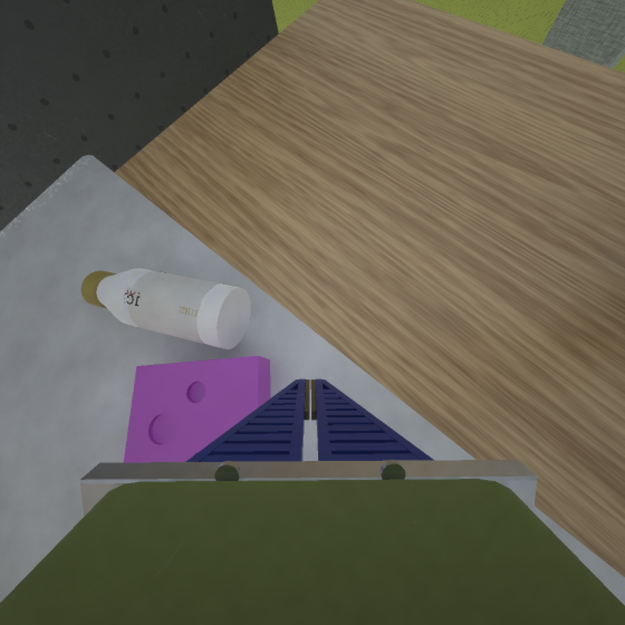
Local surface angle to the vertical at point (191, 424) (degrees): 90
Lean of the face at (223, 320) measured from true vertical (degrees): 1
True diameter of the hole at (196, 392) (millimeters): 14
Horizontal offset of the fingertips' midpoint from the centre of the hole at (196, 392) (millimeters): 86
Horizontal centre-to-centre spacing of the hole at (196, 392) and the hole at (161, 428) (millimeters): 32
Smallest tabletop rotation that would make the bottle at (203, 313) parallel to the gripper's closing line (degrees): 14
